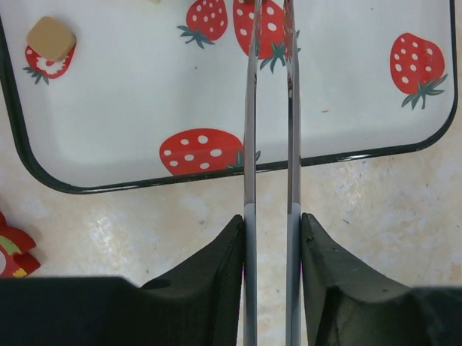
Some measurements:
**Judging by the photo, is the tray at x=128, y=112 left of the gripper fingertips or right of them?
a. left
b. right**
a

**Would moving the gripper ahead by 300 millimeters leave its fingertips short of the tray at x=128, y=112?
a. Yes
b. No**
b

